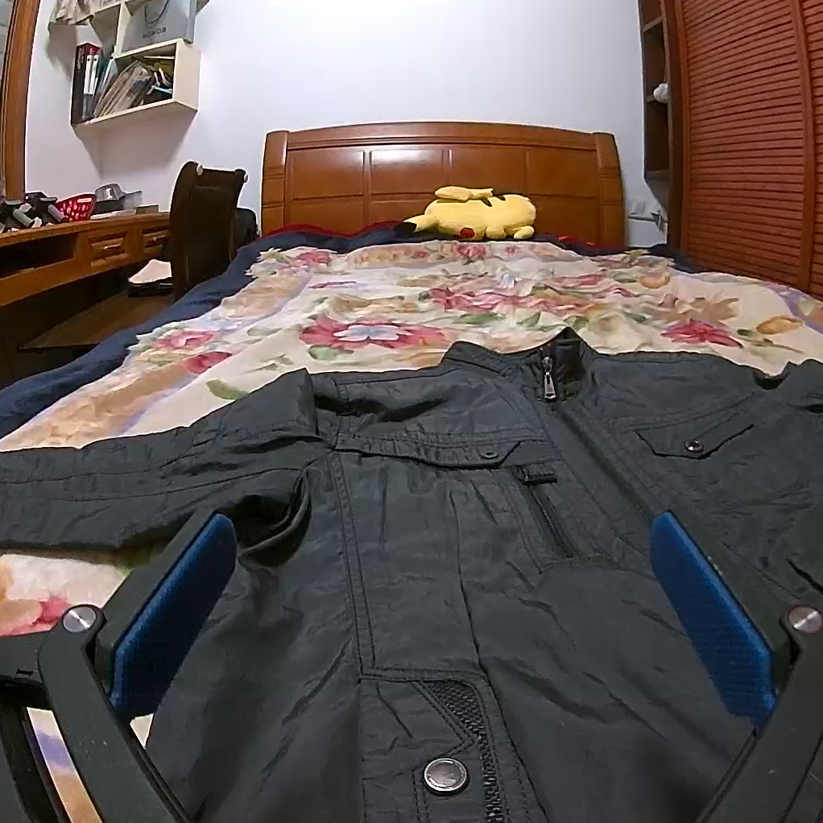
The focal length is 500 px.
I want to know how far the flowery blanket seen at (x=340, y=320) is from the camera. Give it in centimetres. Roughly is fine. Digits only.
77
Please report the distance between the lens and the yellow plush toy seen at (x=461, y=212). Give it in centimetres. Roughly is fine. Digits only.
164
The yellow plush toy seen at (x=461, y=212), length end to end? Give it in centimetres. Roughly is fine. Digits only.
37
In three-dimensional space, how far apart are the wooden headboard seen at (x=344, y=179) and the flowery blanket seen at (x=340, y=320)? Give it in centimetres. Roughly is fine. Digits only.
122
Judging from the image, how far is the yellow plush toy seen at (x=461, y=212) from the black jacket seen at (x=443, y=582)? Give it in centimetres. Roughly is fine. Digits only.
156
